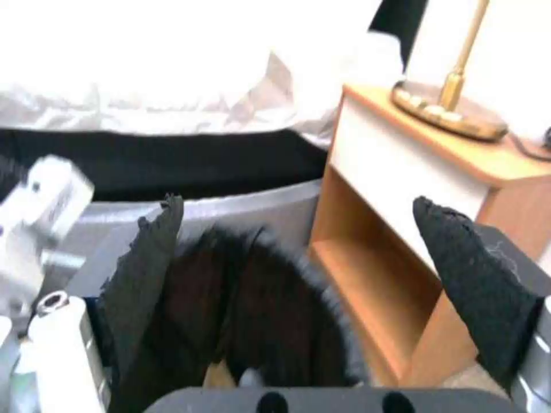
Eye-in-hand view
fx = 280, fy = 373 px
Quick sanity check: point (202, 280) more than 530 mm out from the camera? Nope
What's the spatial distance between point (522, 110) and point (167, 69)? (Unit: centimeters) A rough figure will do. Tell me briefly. The 3D distance between point (522, 110) and point (167, 69) comes to 79 cm.
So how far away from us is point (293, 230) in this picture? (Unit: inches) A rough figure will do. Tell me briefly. Looking through the camera, point (293, 230) is about 33 in away.
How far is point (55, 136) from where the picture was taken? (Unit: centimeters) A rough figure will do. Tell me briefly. Point (55, 136) is at a depth of 53 cm.
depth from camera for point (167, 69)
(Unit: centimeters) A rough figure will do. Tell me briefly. From the lens, point (167, 69) is about 53 cm away.
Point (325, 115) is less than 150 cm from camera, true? Yep
